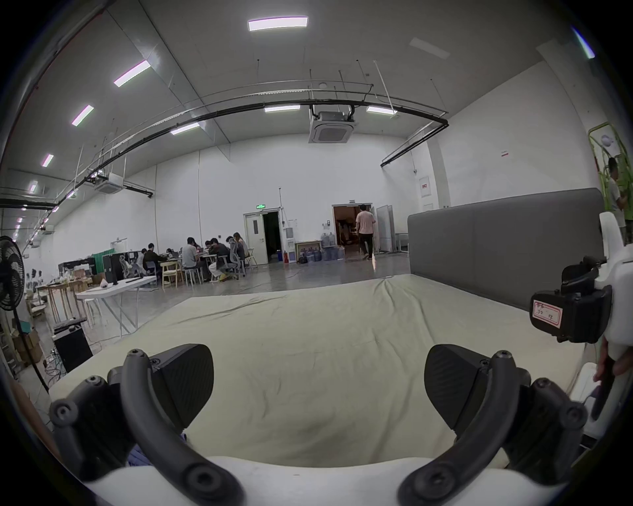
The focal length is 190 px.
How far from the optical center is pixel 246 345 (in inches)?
25.96

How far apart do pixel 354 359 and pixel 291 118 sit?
7470 mm

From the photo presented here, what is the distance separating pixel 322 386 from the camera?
42.2 centimetres

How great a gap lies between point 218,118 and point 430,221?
7.01 meters

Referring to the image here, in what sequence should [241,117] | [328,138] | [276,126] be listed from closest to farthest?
[328,138] < [241,117] < [276,126]

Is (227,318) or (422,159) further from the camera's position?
(422,159)

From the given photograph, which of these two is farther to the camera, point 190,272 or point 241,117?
point 241,117

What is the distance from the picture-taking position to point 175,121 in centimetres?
376.7

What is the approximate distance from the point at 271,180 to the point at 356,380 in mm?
7458

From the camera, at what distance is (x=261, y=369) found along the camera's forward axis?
19.94 inches

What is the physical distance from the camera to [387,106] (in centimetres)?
327.3

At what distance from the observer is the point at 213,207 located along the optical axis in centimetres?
666.9

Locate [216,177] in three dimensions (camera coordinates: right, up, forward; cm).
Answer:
(-411.0, 313.5, 657.7)

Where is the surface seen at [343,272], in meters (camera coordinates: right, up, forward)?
(0.642, -0.461, 4.569)

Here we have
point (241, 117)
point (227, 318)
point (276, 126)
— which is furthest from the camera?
point (276, 126)

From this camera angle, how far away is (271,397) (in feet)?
1.27

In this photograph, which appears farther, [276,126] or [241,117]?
[276,126]

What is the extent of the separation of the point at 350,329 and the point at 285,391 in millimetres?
389

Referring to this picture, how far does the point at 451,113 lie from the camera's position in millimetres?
4449

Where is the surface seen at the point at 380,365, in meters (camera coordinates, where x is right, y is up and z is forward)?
(0.190, -0.334, 0.475)

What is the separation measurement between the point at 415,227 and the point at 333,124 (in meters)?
3.37

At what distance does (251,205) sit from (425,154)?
7578mm

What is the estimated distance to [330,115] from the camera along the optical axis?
3347 mm
